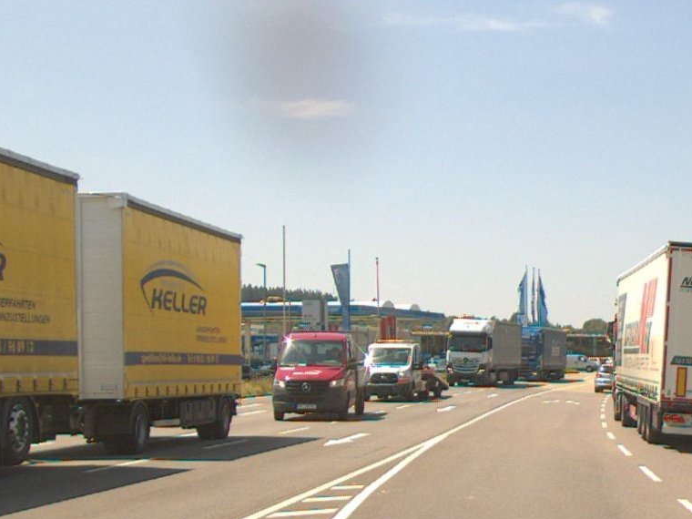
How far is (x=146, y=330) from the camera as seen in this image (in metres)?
24.9

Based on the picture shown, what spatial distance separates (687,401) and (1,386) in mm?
13627

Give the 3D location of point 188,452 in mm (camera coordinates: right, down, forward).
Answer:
(-2803, 3324, 27089)

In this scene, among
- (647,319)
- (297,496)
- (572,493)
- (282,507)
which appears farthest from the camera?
(647,319)

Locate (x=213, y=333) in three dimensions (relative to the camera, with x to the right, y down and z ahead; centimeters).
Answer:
(-252, 138, 2899)

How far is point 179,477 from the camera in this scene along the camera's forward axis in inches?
821

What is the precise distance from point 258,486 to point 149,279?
708 cm

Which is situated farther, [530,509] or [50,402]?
[50,402]

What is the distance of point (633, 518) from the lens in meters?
15.3

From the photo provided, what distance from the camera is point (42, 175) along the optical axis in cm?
2094

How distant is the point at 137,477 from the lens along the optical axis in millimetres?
20791

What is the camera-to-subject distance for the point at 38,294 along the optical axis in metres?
20.6

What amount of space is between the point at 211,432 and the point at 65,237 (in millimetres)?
9163

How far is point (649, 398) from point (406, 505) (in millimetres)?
15421

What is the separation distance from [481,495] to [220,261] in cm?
1285

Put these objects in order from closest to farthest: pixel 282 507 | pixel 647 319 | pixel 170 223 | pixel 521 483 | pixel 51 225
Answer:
pixel 282 507
pixel 521 483
pixel 51 225
pixel 170 223
pixel 647 319

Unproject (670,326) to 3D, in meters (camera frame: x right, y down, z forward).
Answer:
(6.17, 1.19, 27.62)

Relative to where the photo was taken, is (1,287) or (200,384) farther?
(200,384)

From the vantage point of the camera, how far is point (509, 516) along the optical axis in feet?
50.9

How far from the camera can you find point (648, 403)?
3132 centimetres

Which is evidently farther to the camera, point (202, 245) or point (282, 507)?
point (202, 245)

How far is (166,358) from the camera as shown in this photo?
26018 millimetres

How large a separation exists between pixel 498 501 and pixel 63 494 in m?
5.21
